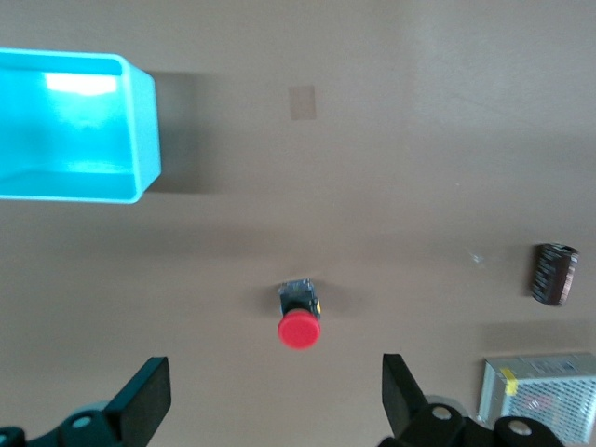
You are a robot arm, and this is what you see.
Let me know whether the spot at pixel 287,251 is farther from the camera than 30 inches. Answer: nope
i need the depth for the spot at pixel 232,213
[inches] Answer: 14.3 inches
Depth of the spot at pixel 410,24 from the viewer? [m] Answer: 0.313 metres
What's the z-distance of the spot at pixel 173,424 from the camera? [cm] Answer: 44.7 centimetres
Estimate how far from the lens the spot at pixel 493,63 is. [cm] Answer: 32.5 centimetres
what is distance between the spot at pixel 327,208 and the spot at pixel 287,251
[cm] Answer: 6.2 centimetres
